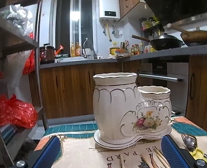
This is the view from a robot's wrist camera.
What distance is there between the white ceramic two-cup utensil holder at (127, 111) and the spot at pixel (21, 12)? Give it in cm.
57.4 cm
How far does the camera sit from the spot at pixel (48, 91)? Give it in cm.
145.7 cm
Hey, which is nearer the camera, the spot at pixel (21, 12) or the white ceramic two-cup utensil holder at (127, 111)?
The white ceramic two-cup utensil holder at (127, 111)
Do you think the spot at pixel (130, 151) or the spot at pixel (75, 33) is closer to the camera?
The spot at pixel (130, 151)
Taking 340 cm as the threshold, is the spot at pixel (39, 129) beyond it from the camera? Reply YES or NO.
NO
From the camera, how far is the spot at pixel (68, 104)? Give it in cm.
153.2 cm
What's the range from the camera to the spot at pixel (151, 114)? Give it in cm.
22.6 cm
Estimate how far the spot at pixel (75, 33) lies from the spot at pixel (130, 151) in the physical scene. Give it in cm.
224.3 cm
